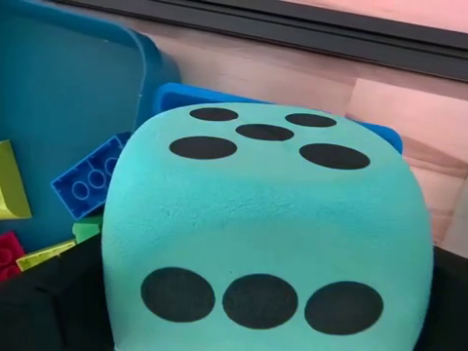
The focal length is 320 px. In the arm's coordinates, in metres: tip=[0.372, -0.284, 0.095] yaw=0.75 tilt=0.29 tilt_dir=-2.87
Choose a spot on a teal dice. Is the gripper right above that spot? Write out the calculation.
Teal dice: pixel (266, 239)
Spot straight below the gripper: (253, 230)
Error right in the image ~ 0.009 m
Error up in the image ~ 0.017 m (as if seen from straight overhead; perspective puts the point's pixel below the landing spot)
Image right, in the arm's axes = (cos(yaw), sin(yaw)) = (cos(0.75), sin(0.75)) = (0.732, 0.682)
Image up, in the arm's axes = (-sin(yaw), cos(yaw)) = (-0.682, 0.732)
Move = error right * image right + error up * image up = 0.009 * (0.732, 0.682) + 0.017 * (-0.682, 0.732) = (-0.005, 0.019) m
Goal = tip + move = (0.372, -0.284) + (-0.005, 0.019) = (0.367, -0.265) m
Length of the move = sqrt((-0.005)**2 + 0.019**2) = 0.01965 m
Lined up (within 0.02 m)? 0.01965 < 0.02, so yes
